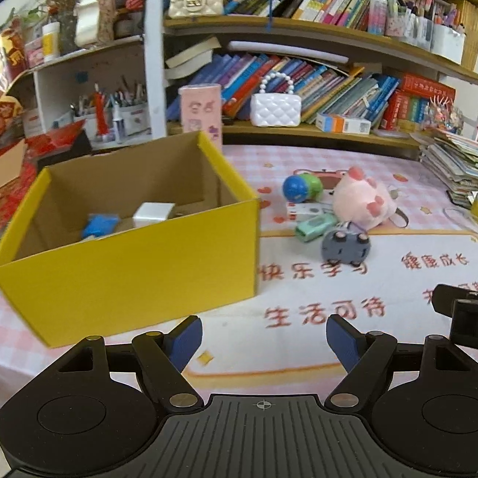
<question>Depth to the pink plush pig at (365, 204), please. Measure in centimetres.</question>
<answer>It's 33.4 centimetres away.</answer>
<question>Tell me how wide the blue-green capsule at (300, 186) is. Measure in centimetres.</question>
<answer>4.2 centimetres or so.</answer>
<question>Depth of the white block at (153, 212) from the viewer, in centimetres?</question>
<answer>Maybe 34.4 centimetres.</answer>
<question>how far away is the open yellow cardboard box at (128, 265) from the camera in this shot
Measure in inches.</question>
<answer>The camera is 7.5 inches from the open yellow cardboard box at (128, 265).</answer>
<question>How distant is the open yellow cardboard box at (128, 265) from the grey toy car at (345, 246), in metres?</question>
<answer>Around 0.231 metres, point to point.</answer>
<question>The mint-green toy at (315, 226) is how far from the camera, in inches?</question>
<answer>It's 13.9 inches away.</answer>
